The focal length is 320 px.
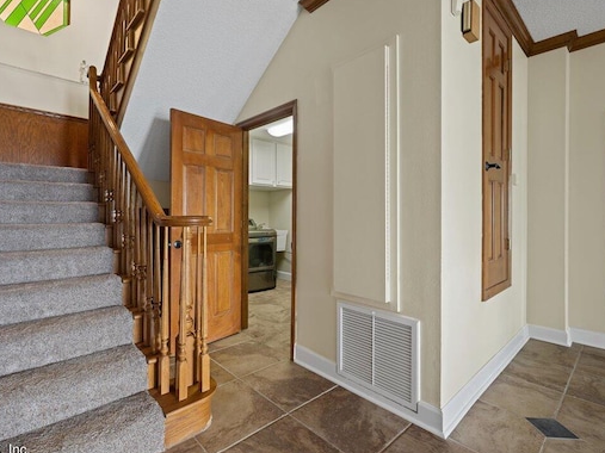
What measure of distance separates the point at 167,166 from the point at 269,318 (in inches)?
76.9

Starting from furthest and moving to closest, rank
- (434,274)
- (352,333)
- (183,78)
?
(183,78), (352,333), (434,274)

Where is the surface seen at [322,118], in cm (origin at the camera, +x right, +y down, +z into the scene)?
(13, -76, 223)

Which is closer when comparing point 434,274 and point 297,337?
point 434,274

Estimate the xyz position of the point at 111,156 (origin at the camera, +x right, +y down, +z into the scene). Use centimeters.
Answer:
(-142, -52, 223)

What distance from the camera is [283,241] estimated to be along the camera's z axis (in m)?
5.45

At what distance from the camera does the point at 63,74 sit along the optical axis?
11.8 ft

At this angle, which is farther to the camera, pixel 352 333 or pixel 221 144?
pixel 221 144

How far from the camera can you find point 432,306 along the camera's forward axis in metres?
1.75

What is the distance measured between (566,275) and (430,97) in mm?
2345

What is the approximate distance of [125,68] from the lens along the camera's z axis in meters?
2.46

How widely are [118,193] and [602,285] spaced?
156 inches

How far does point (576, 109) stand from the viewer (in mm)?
2985

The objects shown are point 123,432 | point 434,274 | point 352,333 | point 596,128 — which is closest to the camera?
point 123,432

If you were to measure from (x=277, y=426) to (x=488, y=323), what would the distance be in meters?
1.57

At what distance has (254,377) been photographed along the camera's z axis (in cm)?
221

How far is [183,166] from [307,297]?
1451 mm

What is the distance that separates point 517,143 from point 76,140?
470 centimetres

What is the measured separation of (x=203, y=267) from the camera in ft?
5.50

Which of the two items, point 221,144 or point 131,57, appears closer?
point 131,57

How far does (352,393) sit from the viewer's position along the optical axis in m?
2.06

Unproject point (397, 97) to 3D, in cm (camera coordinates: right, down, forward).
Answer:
(53, -74, 183)

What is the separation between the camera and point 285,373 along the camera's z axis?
229 centimetres
